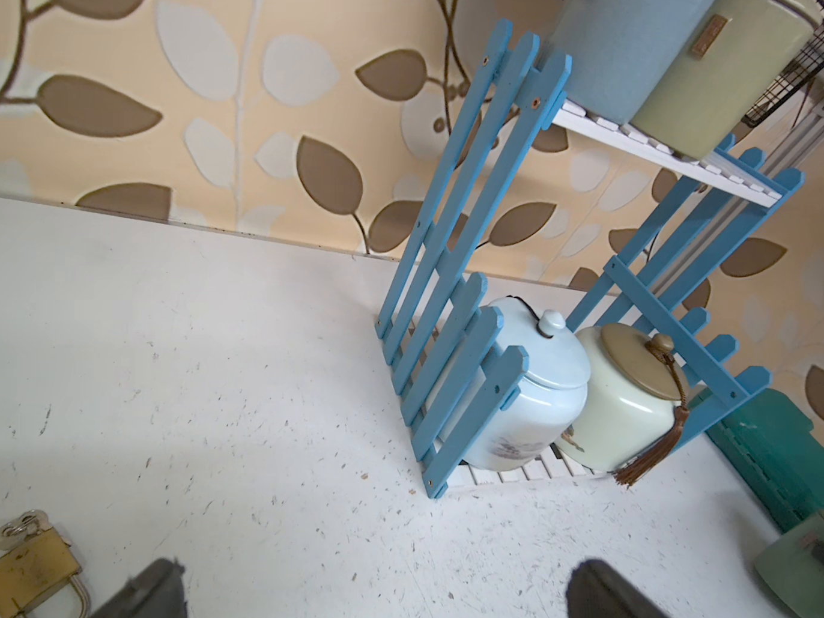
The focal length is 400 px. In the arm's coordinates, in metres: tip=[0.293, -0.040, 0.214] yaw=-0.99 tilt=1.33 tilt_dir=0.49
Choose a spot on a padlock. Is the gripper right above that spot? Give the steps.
Padlock: pixel (30, 573)
Where the gripper would land: below the image
Gap right in the image ≈ -0.141 m
Gap up in the image ≈ 0.053 m
Image right, in the arm's axes = (cos(yaw), sin(yaw)) = (cos(-0.99), sin(-0.99)) = (0.549, -0.836)
Image up, in the arm's axes = (-sin(yaw), cos(yaw)) = (0.836, 0.549)
Move = gap right · image right + gap up · image up = -0.141 · (0.549, -0.836) + 0.053 · (0.836, 0.549) = (-0.033, 0.147) m
New position = tip + move = (0.293, -0.040) + (-0.033, 0.147) = (0.260, 0.107) m
Length of the move = √((-0.033)² + 0.147²) = 0.151 m
Lined up (within 0.02 m)? 0.151 ≥ 0.02, so no
